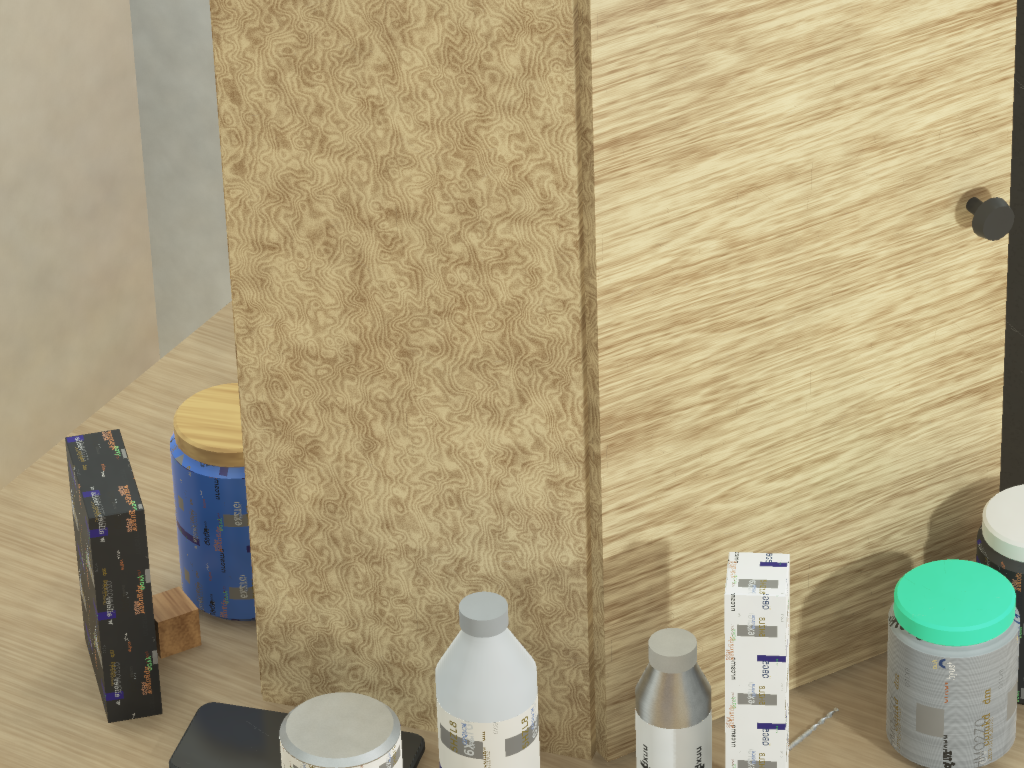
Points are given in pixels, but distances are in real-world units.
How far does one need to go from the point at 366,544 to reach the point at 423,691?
4.51 inches

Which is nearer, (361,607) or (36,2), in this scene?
(361,607)

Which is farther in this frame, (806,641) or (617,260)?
(806,641)

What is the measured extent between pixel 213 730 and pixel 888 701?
435mm

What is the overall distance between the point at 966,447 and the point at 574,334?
13.29 inches

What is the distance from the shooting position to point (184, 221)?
4.544 meters

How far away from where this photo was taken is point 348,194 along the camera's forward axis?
9.031ft

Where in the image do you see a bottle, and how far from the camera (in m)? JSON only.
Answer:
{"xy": [673, 705], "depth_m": 2.830}

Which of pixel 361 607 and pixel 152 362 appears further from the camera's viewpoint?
pixel 152 362

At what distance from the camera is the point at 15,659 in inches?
119.70

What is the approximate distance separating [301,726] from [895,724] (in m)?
0.392

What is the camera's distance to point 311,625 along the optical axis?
294.6 cm

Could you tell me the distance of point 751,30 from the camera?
8.846ft

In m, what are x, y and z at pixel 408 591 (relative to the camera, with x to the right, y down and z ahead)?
(-0.066, 0.132, 2.905)

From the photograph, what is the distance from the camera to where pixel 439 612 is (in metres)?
2.906

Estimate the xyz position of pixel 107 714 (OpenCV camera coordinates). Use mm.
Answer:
(-263, 215, 2974)

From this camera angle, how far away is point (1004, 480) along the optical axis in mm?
3552

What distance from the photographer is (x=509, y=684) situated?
9.193ft
